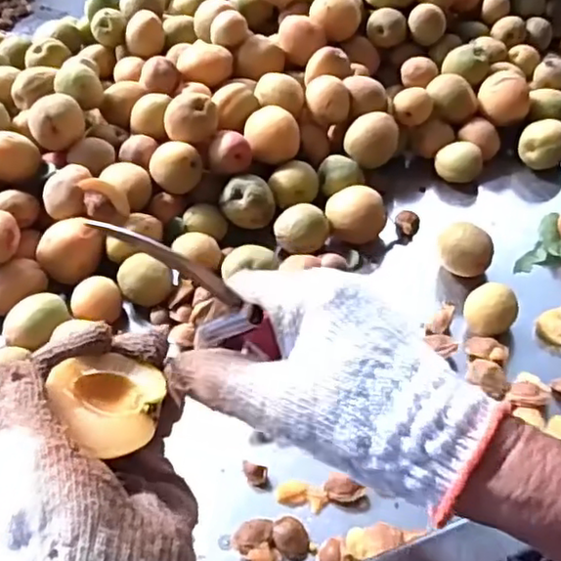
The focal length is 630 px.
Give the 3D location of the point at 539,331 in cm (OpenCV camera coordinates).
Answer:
(17.6, 3.4, 44.1)

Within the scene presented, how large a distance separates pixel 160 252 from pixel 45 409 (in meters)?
0.081

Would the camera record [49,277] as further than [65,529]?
Yes

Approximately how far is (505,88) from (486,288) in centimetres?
21.2

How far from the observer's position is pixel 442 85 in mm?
554

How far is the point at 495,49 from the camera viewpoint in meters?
0.595

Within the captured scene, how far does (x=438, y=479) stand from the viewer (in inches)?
8.87

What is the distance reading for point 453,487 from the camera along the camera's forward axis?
22.4 cm

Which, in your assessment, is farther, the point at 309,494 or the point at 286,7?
the point at 286,7

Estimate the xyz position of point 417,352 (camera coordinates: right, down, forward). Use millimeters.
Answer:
(52, 27, 247)

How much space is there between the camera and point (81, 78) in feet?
1.745

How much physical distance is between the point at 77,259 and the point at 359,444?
1.051 ft

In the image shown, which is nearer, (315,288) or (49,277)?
(315,288)

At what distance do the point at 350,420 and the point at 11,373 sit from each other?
0.144m

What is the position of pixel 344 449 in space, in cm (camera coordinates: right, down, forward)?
(2.3, 6.0, 23.3)

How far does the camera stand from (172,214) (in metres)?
0.511

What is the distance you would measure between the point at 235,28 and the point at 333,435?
45.8 cm

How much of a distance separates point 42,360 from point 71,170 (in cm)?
24.6

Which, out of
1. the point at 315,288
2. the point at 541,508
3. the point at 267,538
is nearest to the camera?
the point at 541,508

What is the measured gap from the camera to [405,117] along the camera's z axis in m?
0.550

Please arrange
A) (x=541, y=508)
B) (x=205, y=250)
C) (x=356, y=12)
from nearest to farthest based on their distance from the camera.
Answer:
1. (x=541, y=508)
2. (x=205, y=250)
3. (x=356, y=12)

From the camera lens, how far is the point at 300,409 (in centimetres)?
23.7

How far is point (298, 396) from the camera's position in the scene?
0.237m
